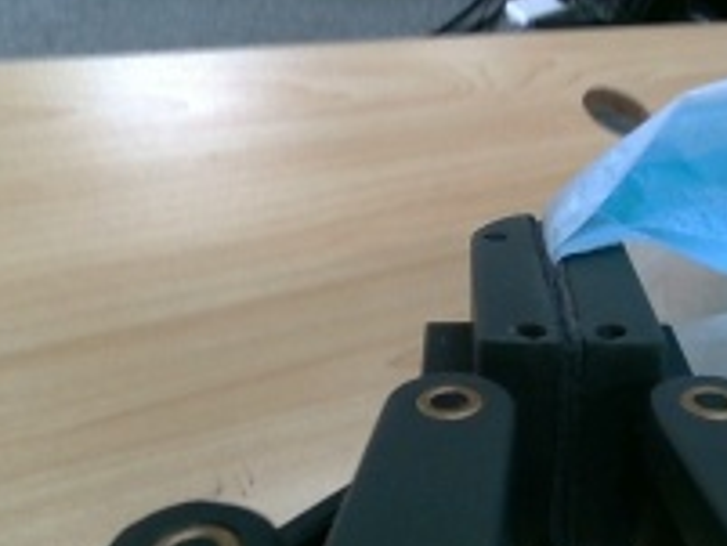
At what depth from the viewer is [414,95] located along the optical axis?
1.464ft

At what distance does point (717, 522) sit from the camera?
58mm

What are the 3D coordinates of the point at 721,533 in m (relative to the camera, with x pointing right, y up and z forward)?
(0.028, -0.020, 0.057)

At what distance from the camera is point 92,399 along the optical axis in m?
0.290

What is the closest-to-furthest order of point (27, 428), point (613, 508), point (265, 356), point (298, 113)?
point (613, 508), point (27, 428), point (265, 356), point (298, 113)

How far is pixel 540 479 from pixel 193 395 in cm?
22.7

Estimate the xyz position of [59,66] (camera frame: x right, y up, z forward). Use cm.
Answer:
(-14.0, 9.6, 40.1)

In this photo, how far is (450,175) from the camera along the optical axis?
40.8 cm

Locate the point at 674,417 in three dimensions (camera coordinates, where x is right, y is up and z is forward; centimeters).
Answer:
(3.0, -1.4, 7.1)

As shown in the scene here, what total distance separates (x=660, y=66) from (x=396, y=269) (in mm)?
297

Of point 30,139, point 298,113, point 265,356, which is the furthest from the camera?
point 298,113

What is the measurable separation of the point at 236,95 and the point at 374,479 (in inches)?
14.53

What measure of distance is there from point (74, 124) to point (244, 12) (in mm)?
1231

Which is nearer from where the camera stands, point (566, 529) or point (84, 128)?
point (566, 529)

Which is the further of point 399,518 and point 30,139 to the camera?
point 30,139

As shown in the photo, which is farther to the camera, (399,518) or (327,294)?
(327,294)

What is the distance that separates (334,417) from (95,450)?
0.268 ft

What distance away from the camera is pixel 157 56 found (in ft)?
1.379

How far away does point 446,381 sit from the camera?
81 mm

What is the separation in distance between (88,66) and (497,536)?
392 mm

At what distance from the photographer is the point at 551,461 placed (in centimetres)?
8.6

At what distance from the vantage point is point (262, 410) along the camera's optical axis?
0.299 metres

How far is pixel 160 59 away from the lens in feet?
1.377
